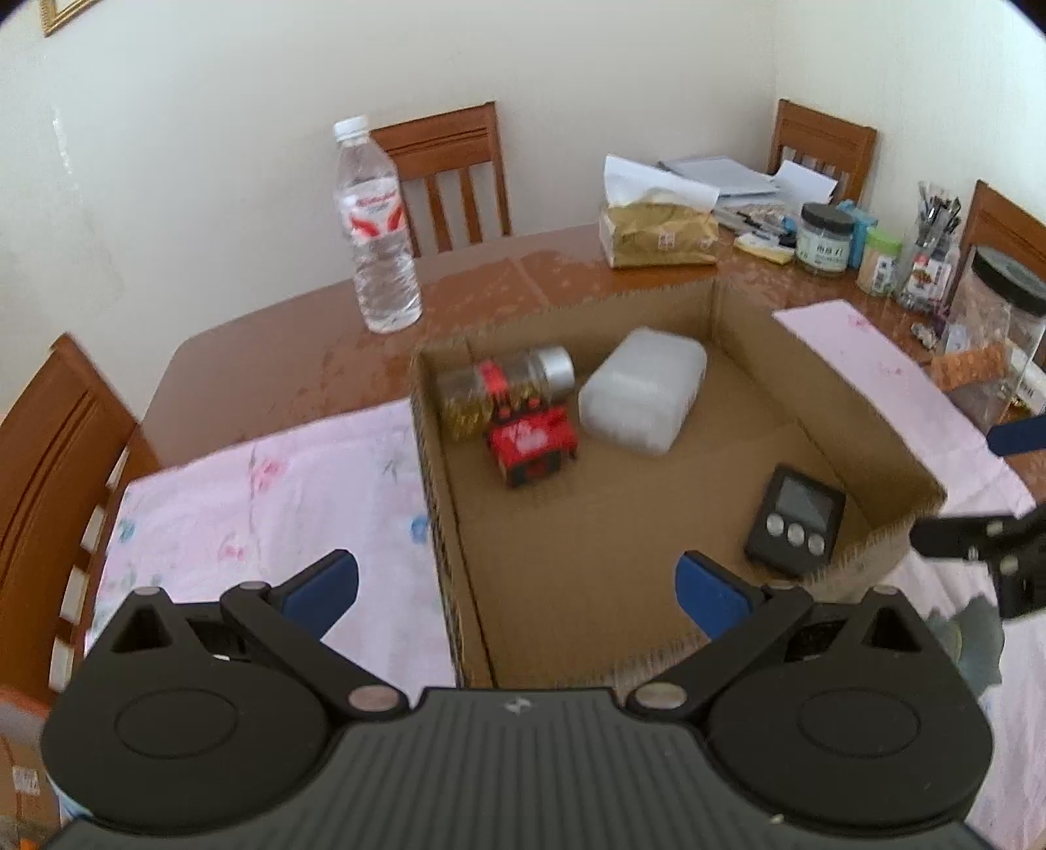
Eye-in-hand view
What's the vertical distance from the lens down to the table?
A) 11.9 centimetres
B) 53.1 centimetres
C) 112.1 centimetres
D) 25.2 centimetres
D
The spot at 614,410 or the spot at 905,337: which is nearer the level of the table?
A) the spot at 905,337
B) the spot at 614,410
A
